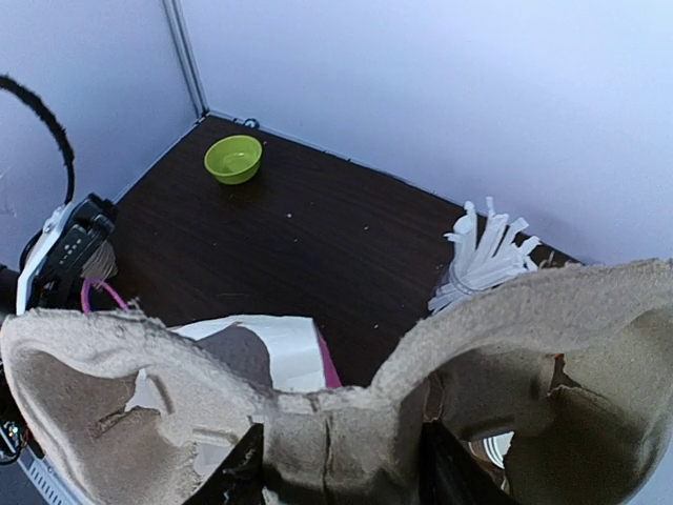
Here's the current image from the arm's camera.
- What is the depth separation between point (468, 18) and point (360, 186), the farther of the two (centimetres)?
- Roughly 27.6 centimetres
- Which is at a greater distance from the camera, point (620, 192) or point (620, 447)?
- Point (620, 192)
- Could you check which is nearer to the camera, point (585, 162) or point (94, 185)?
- Point (585, 162)
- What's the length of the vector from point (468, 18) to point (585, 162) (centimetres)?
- Roughly 27.9 centimetres
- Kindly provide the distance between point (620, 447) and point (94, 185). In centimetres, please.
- Roughly 85.1 centimetres
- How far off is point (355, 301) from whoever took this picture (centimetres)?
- Roughly 54.6 centimetres
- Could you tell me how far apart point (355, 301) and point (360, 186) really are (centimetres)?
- Roughly 23.6 centimetres
